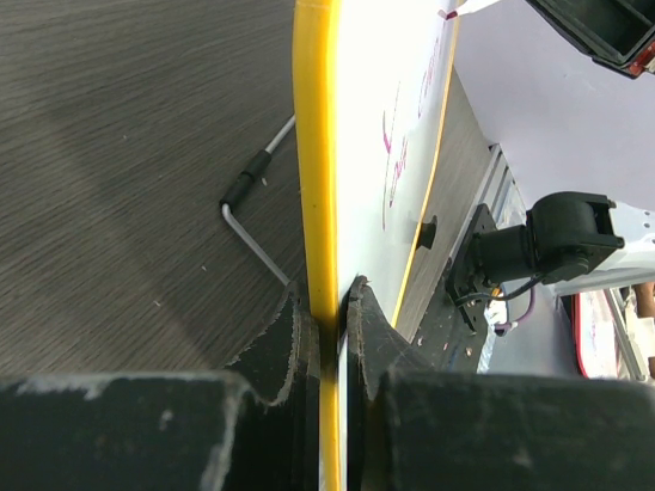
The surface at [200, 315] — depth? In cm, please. 24.7
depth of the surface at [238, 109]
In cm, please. 30.7
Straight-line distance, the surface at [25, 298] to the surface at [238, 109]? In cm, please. 17.4
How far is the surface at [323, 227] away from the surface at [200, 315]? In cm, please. 16.6
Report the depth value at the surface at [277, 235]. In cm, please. 30.7
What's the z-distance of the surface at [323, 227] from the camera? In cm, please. 10.0
